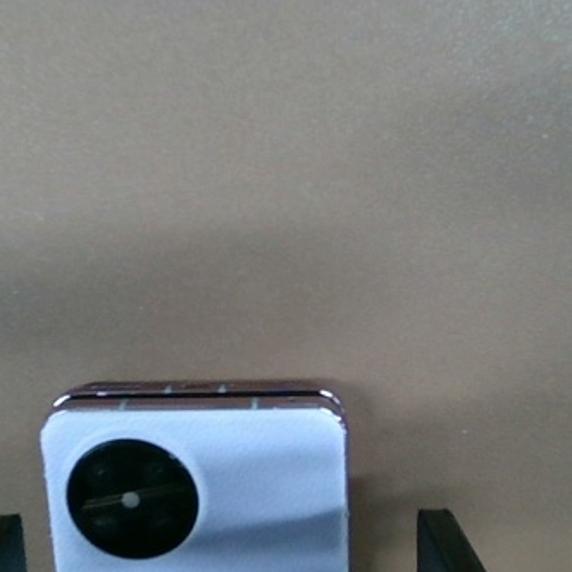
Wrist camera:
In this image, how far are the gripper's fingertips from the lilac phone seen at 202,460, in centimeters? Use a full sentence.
From the fingertips, the distance to the lilac phone seen at 202,460 comes to 2.3 cm.
